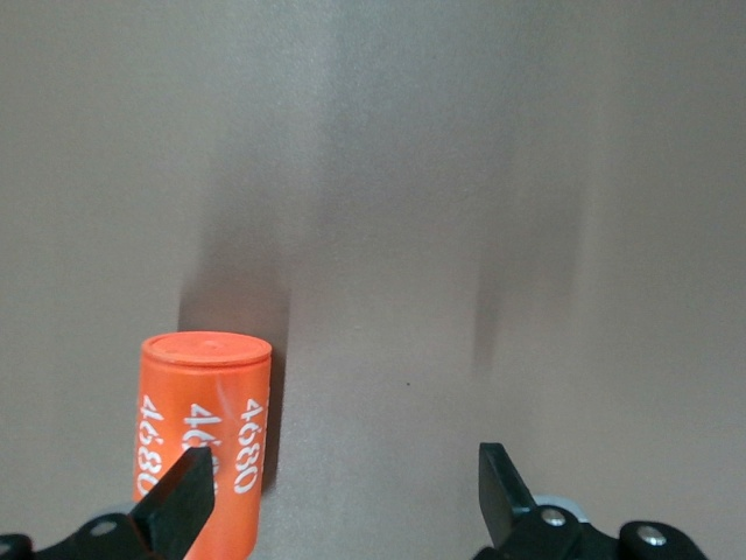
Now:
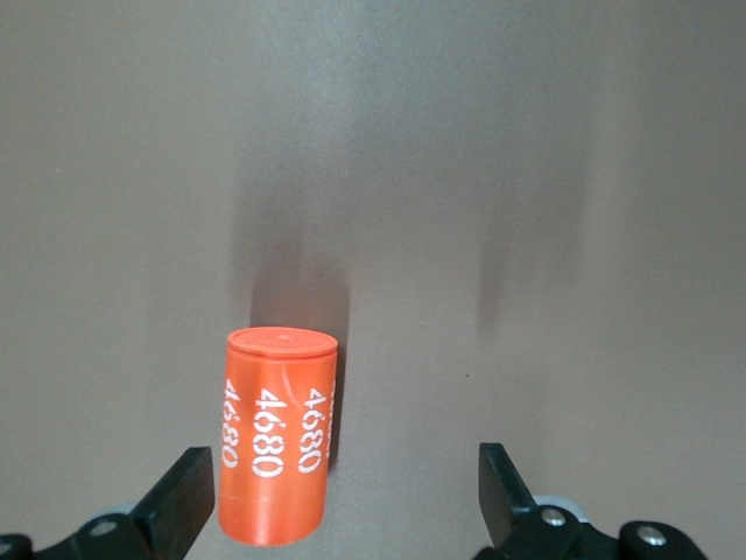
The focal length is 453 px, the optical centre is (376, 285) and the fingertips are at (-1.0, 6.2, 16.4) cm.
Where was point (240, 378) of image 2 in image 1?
[162, 393]
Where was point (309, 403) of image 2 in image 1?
[245, 416]
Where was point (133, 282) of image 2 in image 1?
[39, 282]
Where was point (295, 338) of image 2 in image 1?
[224, 344]
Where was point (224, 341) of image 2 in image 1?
[139, 349]
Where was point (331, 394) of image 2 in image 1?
[267, 403]
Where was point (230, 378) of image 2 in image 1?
[148, 394]
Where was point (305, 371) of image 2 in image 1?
[242, 381]
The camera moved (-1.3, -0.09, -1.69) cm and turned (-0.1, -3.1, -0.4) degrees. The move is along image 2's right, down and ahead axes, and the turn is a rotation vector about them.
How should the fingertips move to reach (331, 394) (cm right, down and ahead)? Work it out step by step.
In image 1: (267, 403)
Lens distortion: small
Corrected for the turn = (267, 403) rotated by (0.1, 3.1, 0.4) degrees = (292, 400)
Parallax in x = 292 - 331 = -39 px
Pixels from centre = 292 - 376 = -84 px
Depth = (focal length * move right - pixels from centre * move ahead) / parallax = (453 * (-1.3) - (-84) * (-1.69)) / (-39) = (-588.9 - 141.96) / (-39) = -730.86 / (-39) = 18.7 cm
Right of the camera = (x - centre x) * depth / focal length = (331 - 376) * 18.7 / 453 = -1.9 cm
Down from the camera = (y - centre y) * depth / focal length = (394 - 285) * 18.7 / 453 = 4.5 cm
From the fingertips = (right, down, depth) - fingertips = (-1.9, 4.5, 18.7) - (-1.0, 6.2, 16.4) = (-0.9, -1.7, 2.3) cm
Would closing now pinch that exact spot? no
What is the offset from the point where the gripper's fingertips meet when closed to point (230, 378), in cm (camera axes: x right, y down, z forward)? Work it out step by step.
In image 1: (148, 394)
Lens distortion: small
Corrected for the turn = (148, 394) rotated by (0.1, 3.1, 0.4) degrees = (177, 389)
Parallax in x = 177 - 230 = -53 px
Pixels from centre = 177 - 376 = -199 px
Depth = (focal length * move right - pixels from centre * move ahead) / parallax = (453 * (-1.3) - (-199) * (-1.69)) / (-53) = (-588.9 - 336.31) / (-53) = -925.21 / (-53) = 17.5 cm
Right of the camera = (x - centre x) * depth / focal length = (230 - 376) * 17.5 / 453 = -5.6 cm
Down from the camera = (y - centre y) * depth / focal length = (378 - 285) * 17.5 / 453 = 3.6 cm
From the fingertips = (right, down, depth) - fingertips = (-5.6, 3.6, 17.5) - (-1.0, 6.2, 16.4) = (-4.6, -2.6, 1.1) cm
Would closing now pinch that exact spot? no
